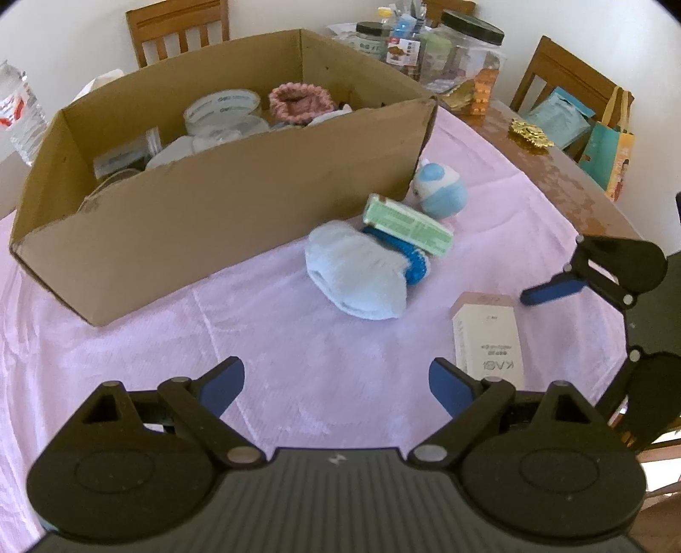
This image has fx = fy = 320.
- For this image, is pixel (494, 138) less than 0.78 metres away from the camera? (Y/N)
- Y
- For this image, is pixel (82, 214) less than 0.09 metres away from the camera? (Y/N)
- N
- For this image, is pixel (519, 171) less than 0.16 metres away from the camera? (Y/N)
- N
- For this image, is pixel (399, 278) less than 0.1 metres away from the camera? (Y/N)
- N
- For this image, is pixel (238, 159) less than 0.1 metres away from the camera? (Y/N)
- N
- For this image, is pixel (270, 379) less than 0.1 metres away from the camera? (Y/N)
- N
